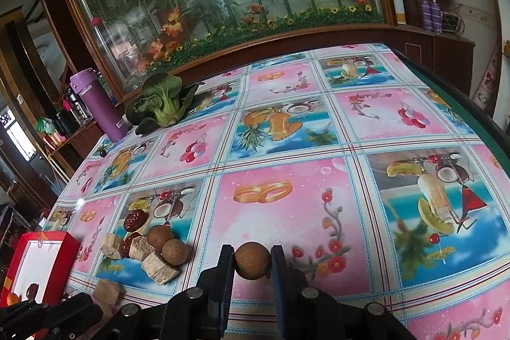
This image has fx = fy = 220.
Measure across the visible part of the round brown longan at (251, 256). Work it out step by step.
Real span ≈ 2.1 cm
Edges: (251, 242), (253, 280)
Span in the image = √((253 - 251)² + (280 - 242)²) = 38 px
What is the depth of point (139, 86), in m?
1.192
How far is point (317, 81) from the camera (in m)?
0.330
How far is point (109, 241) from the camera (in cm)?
18.6
